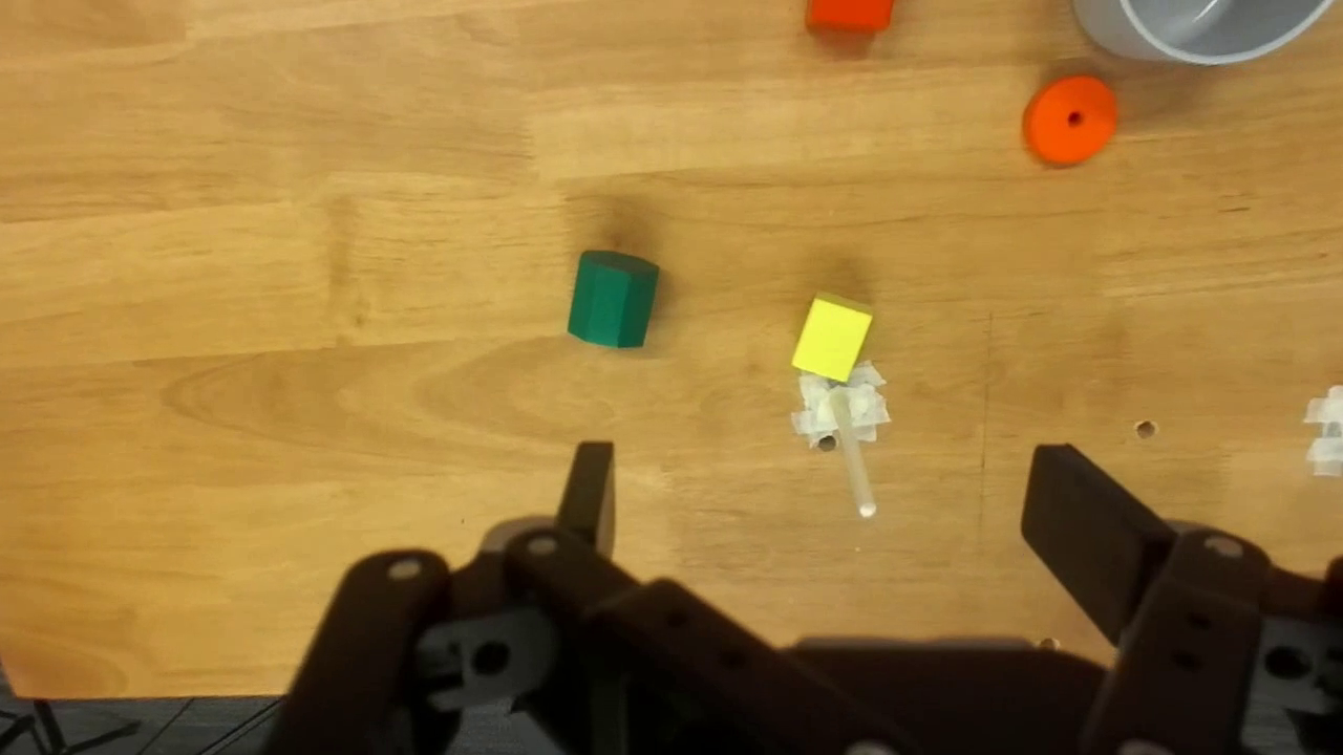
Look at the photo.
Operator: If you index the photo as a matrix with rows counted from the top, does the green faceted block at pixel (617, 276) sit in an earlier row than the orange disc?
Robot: No
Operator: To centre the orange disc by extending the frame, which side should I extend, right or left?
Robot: Right
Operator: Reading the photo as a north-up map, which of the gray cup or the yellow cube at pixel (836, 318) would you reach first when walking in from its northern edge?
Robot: The gray cup
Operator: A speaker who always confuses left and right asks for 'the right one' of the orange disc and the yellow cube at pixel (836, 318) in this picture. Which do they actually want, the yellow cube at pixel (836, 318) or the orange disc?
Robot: The yellow cube
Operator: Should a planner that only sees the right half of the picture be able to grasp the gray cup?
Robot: Yes
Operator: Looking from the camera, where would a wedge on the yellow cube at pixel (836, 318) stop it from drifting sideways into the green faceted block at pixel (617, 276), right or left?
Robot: Left
